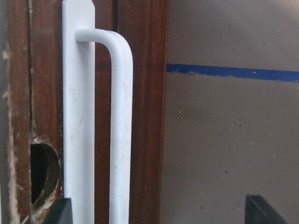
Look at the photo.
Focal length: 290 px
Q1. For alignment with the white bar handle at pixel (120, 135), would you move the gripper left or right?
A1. Left

